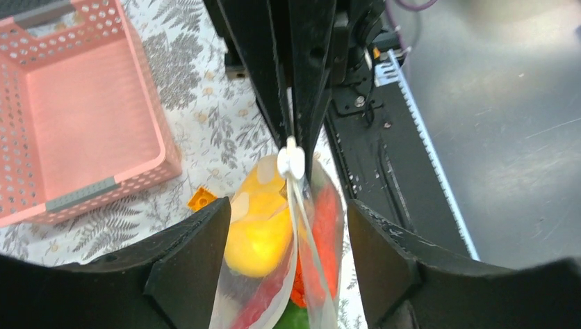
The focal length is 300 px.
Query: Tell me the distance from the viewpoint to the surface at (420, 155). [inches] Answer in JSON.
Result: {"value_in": 16.6}
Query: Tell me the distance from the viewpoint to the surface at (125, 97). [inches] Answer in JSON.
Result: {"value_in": 18.4}
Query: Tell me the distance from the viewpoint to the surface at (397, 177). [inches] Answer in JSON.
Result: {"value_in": 16.3}
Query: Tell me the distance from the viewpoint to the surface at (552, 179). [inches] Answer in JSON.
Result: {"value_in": 16.1}
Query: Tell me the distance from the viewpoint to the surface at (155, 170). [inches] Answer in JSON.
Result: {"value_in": 14.6}
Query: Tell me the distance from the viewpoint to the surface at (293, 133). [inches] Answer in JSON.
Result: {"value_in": 6.1}
